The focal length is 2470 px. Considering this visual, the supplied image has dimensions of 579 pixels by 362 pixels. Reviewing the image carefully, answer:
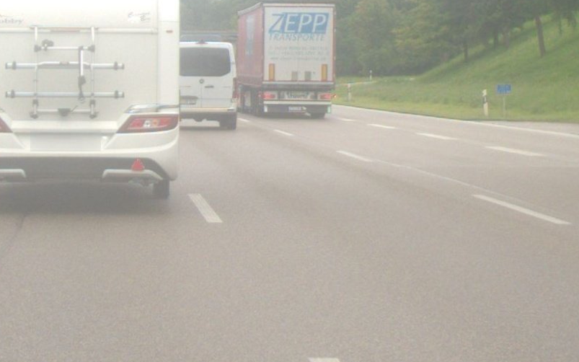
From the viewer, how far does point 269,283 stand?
58.1 ft

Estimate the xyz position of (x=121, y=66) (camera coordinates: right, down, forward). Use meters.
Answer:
(-1.68, -1.14, 24.71)

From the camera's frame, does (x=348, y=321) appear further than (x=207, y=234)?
No

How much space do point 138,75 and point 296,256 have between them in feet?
17.3

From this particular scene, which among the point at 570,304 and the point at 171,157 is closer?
the point at 570,304

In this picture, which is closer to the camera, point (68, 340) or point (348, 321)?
point (68, 340)

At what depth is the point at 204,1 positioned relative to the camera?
25.0m

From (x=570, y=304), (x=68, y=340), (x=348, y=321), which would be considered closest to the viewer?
(x=68, y=340)

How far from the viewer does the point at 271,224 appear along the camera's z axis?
24639mm

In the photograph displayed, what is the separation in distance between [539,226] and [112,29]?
4693 millimetres

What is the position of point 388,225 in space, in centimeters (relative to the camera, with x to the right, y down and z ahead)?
(98, 43, 2466)

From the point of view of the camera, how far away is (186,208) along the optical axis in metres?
27.4

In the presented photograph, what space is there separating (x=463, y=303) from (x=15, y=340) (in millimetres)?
3814

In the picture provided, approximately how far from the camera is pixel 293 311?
15.8 m

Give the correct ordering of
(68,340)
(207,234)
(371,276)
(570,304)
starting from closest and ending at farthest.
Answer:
1. (68,340)
2. (570,304)
3. (371,276)
4. (207,234)

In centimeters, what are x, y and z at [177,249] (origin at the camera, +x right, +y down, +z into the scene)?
(-95, 58, 2103)

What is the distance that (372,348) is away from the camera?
13751mm

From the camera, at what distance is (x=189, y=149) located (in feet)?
81.7

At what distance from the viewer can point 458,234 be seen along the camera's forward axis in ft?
77.2

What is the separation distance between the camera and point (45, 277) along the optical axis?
18377 mm

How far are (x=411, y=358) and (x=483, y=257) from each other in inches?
278

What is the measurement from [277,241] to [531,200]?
7.63 meters

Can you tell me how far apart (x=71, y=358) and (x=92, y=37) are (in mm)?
12030
